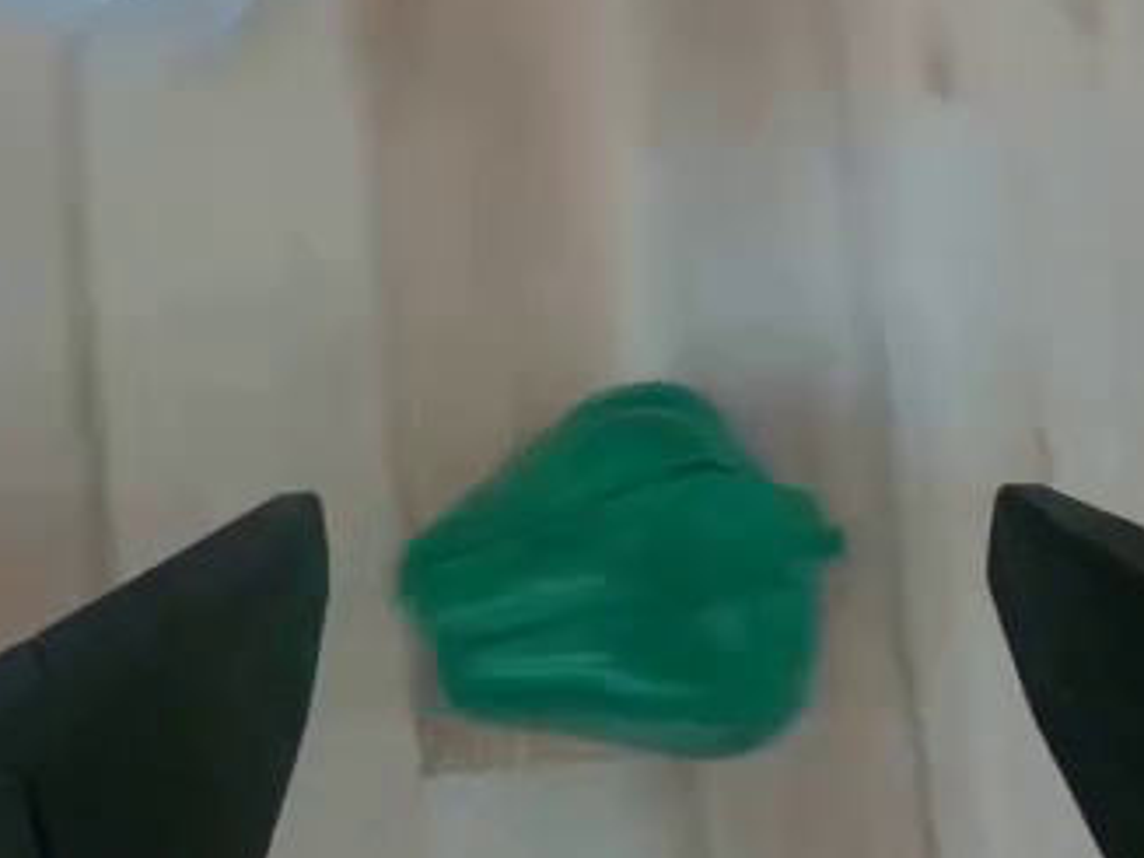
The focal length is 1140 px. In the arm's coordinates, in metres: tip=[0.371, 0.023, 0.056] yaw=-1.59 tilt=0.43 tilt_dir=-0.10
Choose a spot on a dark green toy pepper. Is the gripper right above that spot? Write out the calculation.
Dark green toy pepper: at (613, 576)
Spot straight below the gripper: (630, 507)
Gap right in the image ≈ -0.002 m
Gap up in the image ≈ -0.008 m
Image right, in the arm's axes = (cos(yaw), sin(yaw)) = (cos(-1.59), sin(-1.59)) = (-0.019, -1.000)
Image up, in the arm's axes = (-sin(yaw), cos(yaw)) = (1.000, -0.019)
Move = gap right · image right + gap up · image up = -0.002 · (-0.019, -1.000) + (-0.008) · (1.000, -0.019) = (-0.008, 0.002) m
Target = tip + move = (0.371, 0.023) + (-0.008, 0.002) = (0.363, 0.025) m
Distance to move = √((-0.008)² + 0.002²) = 0.008 m
Lined up (within 0.02 m)? 0.008 < 0.02, so yes
